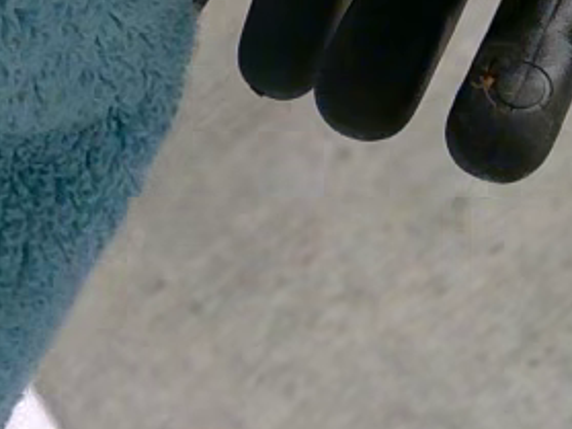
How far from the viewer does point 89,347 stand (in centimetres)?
72.8

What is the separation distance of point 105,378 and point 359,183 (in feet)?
0.930

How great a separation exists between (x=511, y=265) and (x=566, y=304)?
5.1 centimetres

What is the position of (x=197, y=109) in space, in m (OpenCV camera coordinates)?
(-0.079, -0.094, 0.719)

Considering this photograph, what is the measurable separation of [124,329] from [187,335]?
0.196 ft

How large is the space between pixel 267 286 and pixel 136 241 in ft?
0.415

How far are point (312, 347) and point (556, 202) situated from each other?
0.231 meters

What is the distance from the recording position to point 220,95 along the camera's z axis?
716 millimetres

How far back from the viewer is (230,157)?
71.1 cm

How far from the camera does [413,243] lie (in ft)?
2.222

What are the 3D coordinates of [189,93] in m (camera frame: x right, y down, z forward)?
(-0.087, -0.109, 0.721)

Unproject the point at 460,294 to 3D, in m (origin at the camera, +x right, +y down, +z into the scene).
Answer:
(0.141, 0.064, 0.668)

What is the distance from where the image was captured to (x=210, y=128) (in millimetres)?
717

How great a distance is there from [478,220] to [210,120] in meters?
0.246

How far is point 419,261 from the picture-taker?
0.675m

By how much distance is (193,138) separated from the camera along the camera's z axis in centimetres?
71.8

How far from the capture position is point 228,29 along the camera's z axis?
0.719 m

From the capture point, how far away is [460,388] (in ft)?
2.183
